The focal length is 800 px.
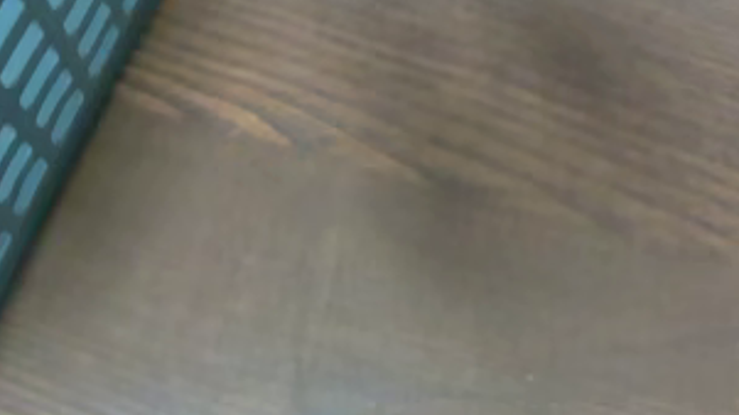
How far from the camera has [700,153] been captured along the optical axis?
16.53 inches

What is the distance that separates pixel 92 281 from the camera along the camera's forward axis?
40.4 centimetres

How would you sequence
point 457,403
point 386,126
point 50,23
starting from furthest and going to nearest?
1. point 386,126
2. point 457,403
3. point 50,23

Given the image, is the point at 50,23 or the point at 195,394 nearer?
the point at 50,23

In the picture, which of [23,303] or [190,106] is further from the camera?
[190,106]

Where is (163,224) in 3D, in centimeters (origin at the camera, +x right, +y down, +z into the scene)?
(-10.6, 0.9, 41.2)

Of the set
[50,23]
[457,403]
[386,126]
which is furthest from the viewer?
[386,126]

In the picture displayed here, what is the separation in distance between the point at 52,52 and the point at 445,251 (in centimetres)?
20.5

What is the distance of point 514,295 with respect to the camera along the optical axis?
0.40 m

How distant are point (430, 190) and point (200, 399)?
0.16m

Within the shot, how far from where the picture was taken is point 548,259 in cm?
40.5

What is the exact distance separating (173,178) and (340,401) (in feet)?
0.47

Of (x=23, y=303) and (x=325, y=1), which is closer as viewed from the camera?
(x=23, y=303)

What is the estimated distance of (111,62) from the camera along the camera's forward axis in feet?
1.31

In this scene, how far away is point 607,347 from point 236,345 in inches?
7.22

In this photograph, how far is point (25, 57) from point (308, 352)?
7.29 inches

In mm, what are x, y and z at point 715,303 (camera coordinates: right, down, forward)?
(174, 48, 398)

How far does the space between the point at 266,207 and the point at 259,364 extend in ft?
0.26

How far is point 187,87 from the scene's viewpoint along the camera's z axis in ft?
1.42

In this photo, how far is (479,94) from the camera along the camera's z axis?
430mm

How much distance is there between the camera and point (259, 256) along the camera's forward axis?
0.41 meters

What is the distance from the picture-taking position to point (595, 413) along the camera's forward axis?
384 millimetres

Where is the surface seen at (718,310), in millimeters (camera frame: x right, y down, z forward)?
(175, 52, 397)
